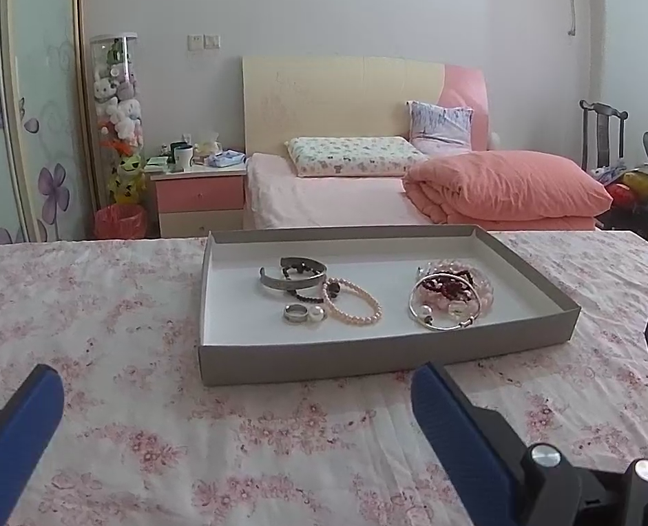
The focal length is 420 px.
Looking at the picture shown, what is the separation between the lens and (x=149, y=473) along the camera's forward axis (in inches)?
7.98

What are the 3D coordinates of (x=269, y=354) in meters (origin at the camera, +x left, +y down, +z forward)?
(0.035, 0.060, 0.272)

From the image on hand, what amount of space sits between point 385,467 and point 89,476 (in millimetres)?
170

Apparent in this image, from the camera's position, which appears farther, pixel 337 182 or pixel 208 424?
pixel 337 182

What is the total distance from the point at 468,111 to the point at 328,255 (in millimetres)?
2220

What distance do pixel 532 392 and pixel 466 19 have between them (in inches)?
102.43

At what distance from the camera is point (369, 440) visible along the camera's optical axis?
9.60 inches

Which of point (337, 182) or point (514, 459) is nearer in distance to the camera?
point (514, 459)

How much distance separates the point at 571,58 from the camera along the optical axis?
2.468m

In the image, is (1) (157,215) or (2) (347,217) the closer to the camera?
(2) (347,217)

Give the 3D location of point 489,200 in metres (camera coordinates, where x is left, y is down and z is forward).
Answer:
(-0.529, -0.190, 1.253)

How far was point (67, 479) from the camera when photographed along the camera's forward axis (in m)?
0.185

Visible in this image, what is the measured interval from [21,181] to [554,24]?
10.858ft

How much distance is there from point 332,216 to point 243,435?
49.57 inches

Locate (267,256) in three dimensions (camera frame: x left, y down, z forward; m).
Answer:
(0.060, -0.007, 0.452)

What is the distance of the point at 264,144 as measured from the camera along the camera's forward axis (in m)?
2.187

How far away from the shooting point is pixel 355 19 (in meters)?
2.093

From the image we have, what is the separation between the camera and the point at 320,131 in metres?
2.229

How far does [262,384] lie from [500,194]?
3.906 ft

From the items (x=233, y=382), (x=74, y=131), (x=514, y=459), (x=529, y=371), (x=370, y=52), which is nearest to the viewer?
(x=514, y=459)

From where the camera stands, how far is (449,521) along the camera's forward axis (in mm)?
190

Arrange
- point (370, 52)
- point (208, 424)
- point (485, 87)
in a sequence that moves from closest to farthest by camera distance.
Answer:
point (208, 424) < point (370, 52) < point (485, 87)

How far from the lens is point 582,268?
48.9cm
